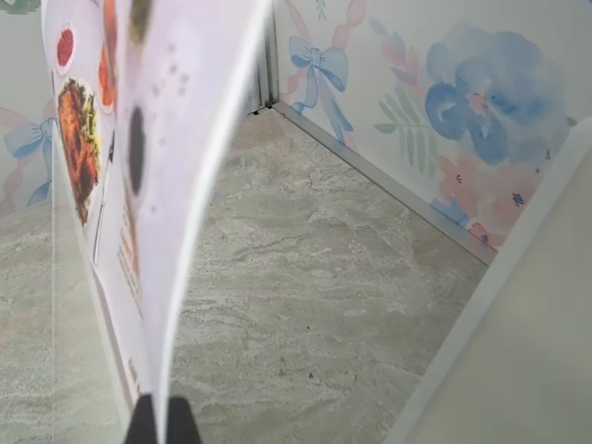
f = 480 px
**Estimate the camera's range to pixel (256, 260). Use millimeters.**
585mm.

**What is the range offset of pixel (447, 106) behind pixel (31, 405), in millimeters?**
133mm.

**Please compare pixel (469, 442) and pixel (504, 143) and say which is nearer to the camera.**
Pixel (469, 442).

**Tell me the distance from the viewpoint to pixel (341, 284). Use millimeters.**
562mm.

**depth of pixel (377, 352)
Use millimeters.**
507mm.

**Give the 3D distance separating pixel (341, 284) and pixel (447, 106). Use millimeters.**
223mm.

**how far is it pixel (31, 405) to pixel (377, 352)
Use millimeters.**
340mm.

